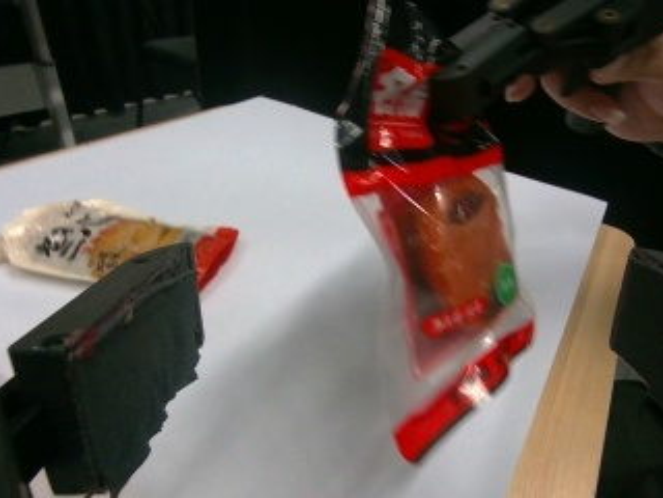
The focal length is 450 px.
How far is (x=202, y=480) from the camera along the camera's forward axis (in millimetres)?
212

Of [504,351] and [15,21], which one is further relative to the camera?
[15,21]

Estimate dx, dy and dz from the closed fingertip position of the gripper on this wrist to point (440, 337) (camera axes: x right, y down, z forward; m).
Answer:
(0.021, 0.024, 0.046)

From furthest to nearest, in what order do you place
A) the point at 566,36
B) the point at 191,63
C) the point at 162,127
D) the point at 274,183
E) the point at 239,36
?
the point at 191,63 > the point at 239,36 > the point at 162,127 > the point at 274,183 > the point at 566,36

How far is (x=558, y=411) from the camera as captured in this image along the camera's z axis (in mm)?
274

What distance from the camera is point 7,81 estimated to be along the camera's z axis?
1562mm

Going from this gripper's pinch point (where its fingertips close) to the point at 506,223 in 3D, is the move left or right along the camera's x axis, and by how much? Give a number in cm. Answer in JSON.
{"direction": "right", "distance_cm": 5.4}

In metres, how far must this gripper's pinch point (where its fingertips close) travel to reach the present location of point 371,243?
0.273

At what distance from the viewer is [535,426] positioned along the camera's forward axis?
265 millimetres

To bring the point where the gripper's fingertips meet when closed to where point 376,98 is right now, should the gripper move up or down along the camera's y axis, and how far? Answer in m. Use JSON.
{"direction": "up", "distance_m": 0.056}

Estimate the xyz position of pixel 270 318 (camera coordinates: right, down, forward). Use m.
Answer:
(-0.040, 0.046, 0.303)

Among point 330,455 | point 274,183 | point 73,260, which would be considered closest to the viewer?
point 330,455

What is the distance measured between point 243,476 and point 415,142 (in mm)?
170

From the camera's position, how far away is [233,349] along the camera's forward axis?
0.278 metres

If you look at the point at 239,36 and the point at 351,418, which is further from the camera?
the point at 239,36

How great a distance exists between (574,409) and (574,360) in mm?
46

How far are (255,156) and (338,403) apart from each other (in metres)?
0.340

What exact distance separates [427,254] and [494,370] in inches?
2.23

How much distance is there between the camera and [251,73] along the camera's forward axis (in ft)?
4.958

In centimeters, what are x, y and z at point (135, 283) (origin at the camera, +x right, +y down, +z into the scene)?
(-3.1, 0.5, 7.5)

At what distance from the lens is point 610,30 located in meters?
0.152

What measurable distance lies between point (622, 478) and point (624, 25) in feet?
0.816

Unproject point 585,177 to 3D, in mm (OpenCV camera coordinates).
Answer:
(582, -164, 988)

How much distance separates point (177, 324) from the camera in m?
0.084

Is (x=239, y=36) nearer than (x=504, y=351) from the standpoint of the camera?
No

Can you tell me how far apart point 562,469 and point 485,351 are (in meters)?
0.132

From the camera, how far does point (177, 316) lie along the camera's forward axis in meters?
0.083
